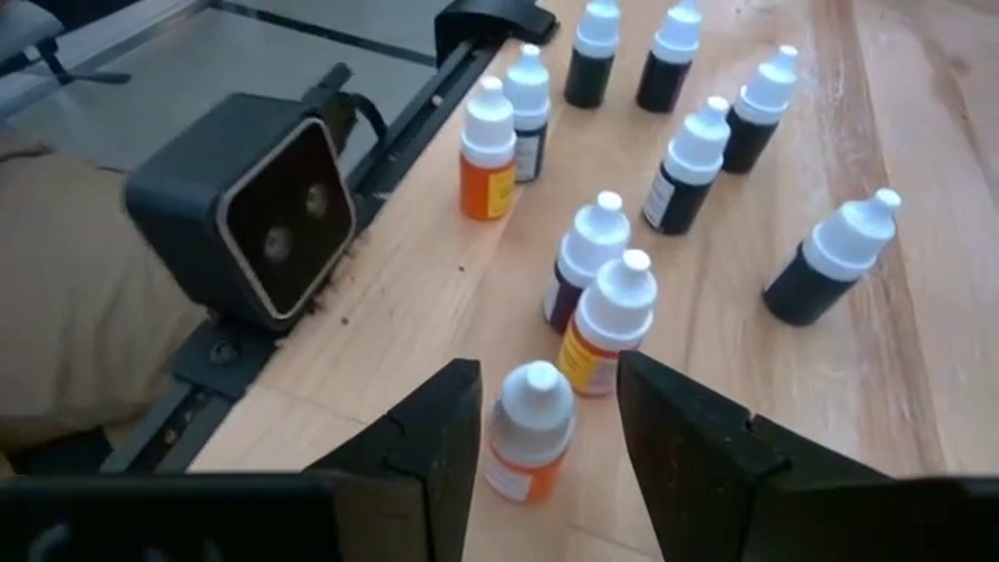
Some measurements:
- In standard image coordinates, where y grows downward, which of the round white cap at 595,242 or the orange-filled bottle at 487,133 has the larger y value?
- the round white cap
- Cropping away the lower part of the picture bit by bit, which of the round white cap at 595,242 or the orange-filled bottle at 487,133 is the last to remain?
- the orange-filled bottle
